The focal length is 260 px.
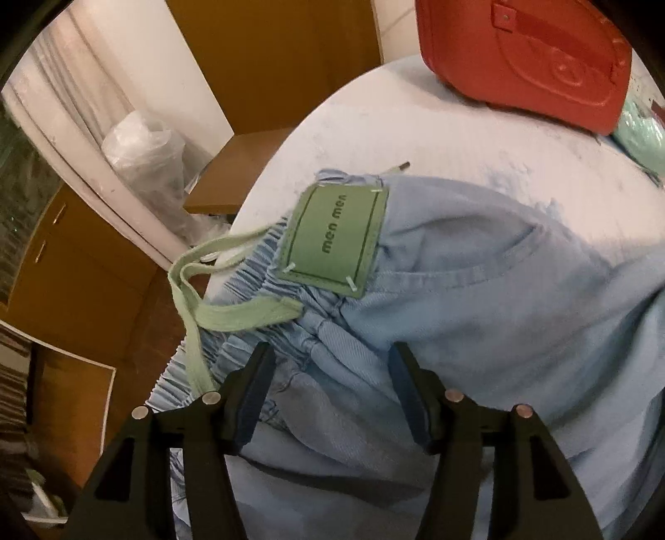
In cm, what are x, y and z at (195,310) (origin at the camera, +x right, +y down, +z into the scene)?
(-7.5, 1.5, 12.5)

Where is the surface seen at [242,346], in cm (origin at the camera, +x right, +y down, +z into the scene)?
(-4.5, 3.2, 12.1)

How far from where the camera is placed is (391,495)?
0.089 m

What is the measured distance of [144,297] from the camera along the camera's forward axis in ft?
3.552

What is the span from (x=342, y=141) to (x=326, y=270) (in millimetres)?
150

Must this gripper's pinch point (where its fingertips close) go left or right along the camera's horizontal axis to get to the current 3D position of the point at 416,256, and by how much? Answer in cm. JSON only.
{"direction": "right", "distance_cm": 4.2}

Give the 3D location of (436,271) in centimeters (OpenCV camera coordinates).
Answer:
(5.1, -0.5, 11.9)

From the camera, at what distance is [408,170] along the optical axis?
0.582ft

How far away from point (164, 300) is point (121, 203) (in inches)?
23.89

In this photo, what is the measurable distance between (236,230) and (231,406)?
0.150 meters

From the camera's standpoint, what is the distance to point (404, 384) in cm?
8.9

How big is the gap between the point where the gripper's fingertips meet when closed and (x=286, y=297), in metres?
0.036

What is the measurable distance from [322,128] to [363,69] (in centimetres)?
35.2

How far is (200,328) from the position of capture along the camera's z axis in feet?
0.404

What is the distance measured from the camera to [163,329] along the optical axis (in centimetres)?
106.4

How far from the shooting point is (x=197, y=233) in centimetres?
105.8

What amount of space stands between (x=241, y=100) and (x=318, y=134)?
48.7 centimetres

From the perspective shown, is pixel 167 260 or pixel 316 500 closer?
pixel 316 500

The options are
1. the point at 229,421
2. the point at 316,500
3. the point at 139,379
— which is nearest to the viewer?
the point at 229,421

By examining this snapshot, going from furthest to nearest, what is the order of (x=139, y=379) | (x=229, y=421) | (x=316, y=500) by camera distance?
(x=139, y=379) → (x=316, y=500) → (x=229, y=421)

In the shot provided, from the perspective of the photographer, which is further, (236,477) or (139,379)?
(139,379)

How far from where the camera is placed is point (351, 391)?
0.114m

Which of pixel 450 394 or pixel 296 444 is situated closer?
pixel 450 394

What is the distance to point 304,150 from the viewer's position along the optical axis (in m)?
0.216

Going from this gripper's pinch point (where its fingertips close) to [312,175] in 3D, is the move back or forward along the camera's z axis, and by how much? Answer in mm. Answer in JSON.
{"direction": "forward", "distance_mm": 66}

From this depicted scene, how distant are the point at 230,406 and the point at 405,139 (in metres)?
0.229

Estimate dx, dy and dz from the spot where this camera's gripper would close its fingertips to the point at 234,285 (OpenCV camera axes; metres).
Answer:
(-0.057, -0.033, 0.011)
